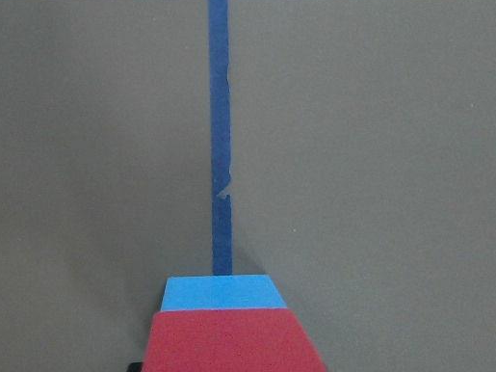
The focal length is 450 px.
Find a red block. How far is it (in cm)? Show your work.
Location: (201, 340)
Opposite edges: (149, 340), (308, 340)
Size in the image = 308 − 149 = 159 px
True size ≈ 5.2 cm
Distance from the camera = focal length × true size / size in the image = 450 × 5.2 / 159 = 14.7 cm
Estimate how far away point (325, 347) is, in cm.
22.3
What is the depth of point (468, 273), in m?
0.22
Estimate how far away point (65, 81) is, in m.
0.22
